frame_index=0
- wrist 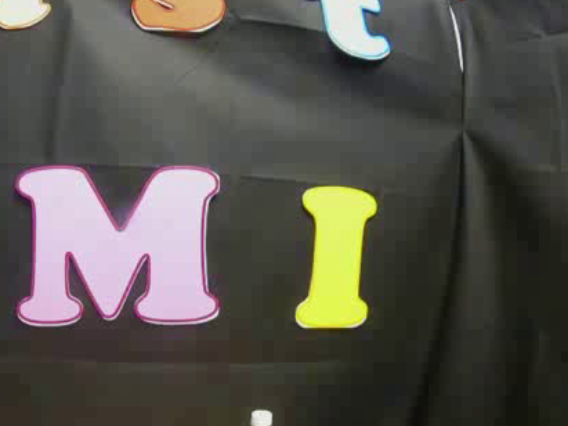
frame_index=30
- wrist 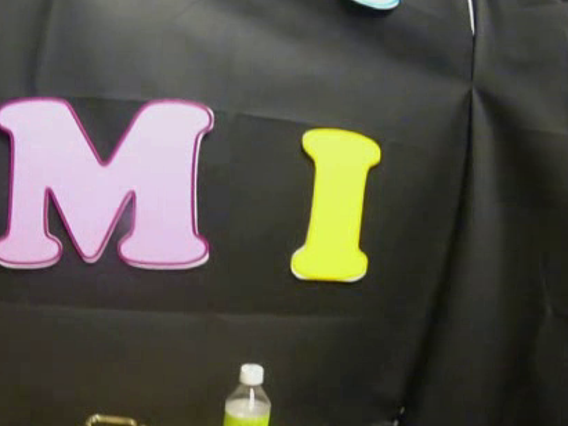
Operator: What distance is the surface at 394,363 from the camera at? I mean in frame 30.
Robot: 93.1 cm.
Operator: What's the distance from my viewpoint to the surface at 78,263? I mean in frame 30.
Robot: 66.5 cm.
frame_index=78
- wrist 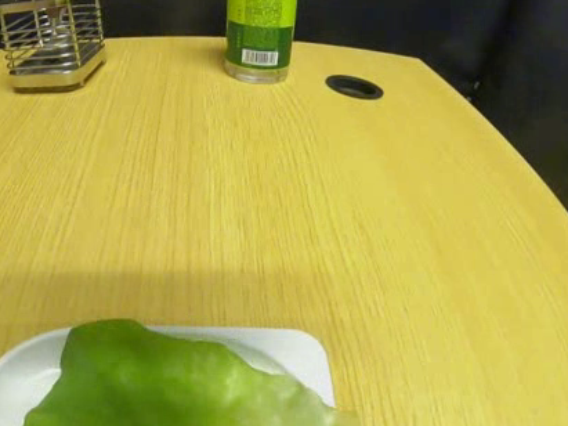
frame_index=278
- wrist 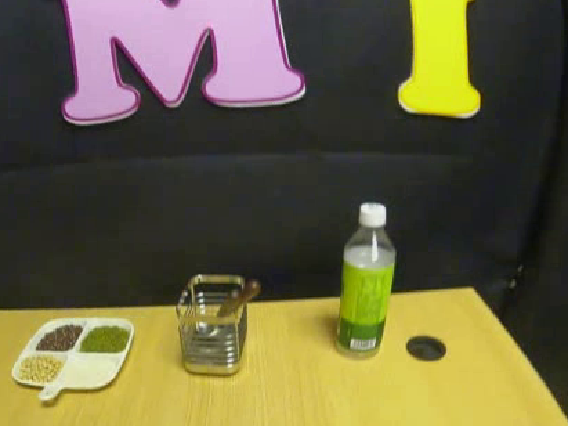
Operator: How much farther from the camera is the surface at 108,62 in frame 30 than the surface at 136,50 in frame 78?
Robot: 22.9 cm.
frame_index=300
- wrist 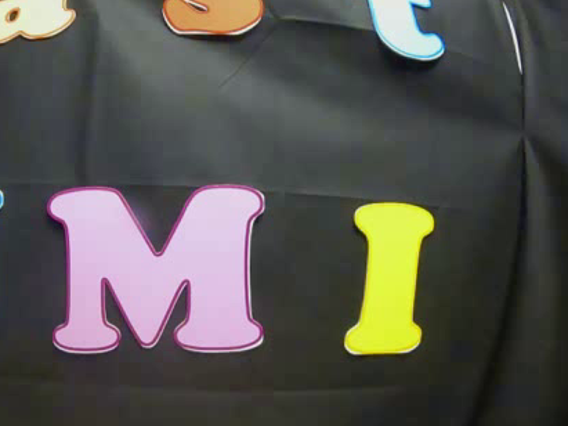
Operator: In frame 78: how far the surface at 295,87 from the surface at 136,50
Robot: 19.5 cm.
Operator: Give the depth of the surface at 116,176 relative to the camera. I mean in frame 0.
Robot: 75.6 cm.
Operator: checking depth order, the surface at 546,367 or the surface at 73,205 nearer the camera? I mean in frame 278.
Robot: The surface at 73,205.
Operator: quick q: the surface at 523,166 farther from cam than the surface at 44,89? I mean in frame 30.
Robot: Yes.
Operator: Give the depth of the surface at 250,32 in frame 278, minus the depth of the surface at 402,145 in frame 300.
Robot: -24.5 cm.
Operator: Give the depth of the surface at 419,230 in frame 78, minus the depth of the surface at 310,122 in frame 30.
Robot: -56.7 cm.
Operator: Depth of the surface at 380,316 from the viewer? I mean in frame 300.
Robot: 80.7 cm.
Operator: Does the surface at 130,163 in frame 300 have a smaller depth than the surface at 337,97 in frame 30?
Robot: Yes.
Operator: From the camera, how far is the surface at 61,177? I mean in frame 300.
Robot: 69.0 cm.
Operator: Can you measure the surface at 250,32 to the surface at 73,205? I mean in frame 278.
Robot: 40.4 cm.
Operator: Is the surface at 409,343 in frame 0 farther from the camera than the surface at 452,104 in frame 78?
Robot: Yes.
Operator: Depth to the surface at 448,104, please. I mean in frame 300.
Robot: 90.4 cm.
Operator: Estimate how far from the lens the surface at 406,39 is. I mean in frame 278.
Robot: 66.5 cm.
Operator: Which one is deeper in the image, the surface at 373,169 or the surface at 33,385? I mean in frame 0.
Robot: The surface at 373,169.
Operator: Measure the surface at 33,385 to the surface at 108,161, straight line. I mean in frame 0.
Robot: 48.1 cm.
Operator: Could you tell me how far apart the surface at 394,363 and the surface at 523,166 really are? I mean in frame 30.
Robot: 57.4 cm.
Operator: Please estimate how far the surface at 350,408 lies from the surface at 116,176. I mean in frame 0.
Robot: 72.1 cm.
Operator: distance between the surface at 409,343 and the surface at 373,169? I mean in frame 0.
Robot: 44.2 cm.
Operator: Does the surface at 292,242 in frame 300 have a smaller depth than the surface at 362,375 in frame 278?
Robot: No.
